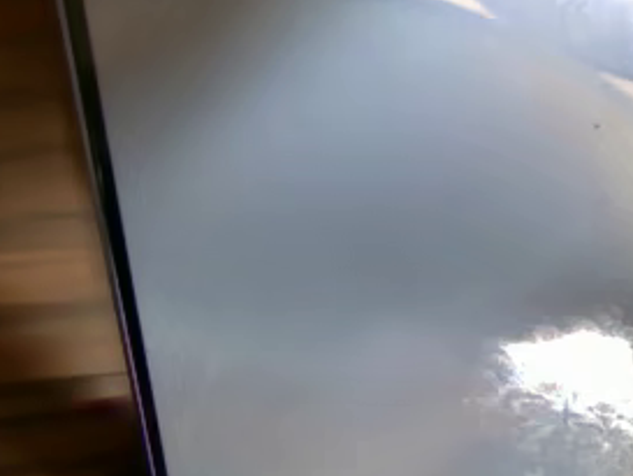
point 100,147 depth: 7.1 centimetres
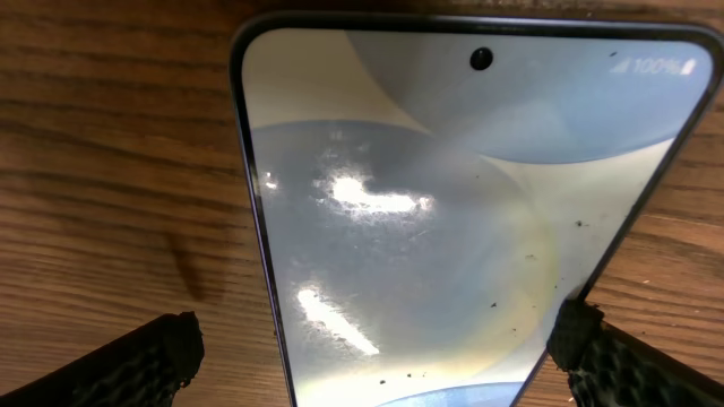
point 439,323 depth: 10.3 centimetres
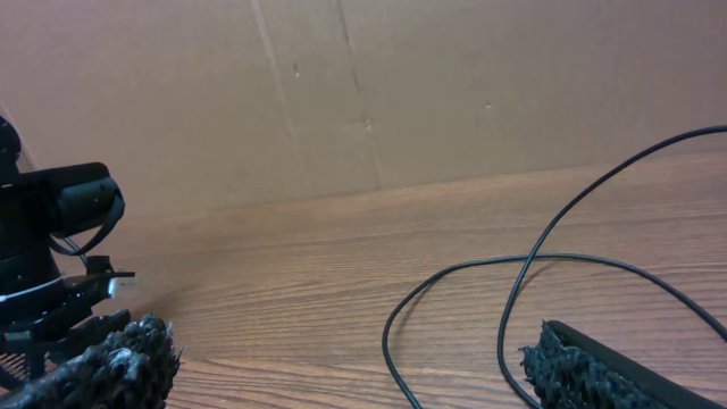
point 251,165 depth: 69.7 centimetres
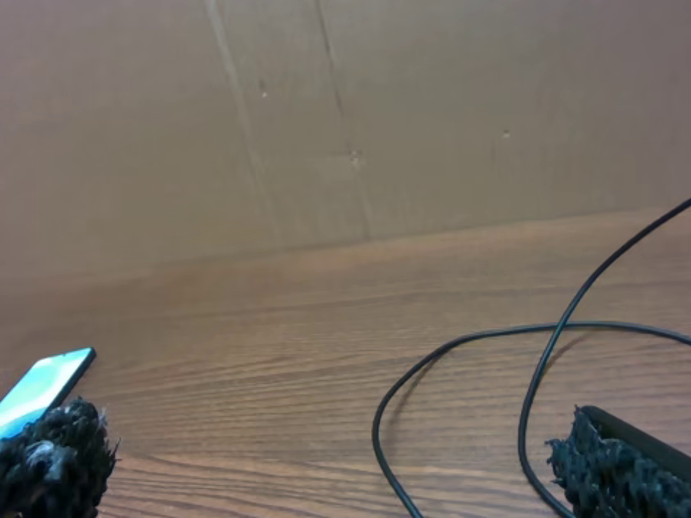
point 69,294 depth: 75.6 centimetres
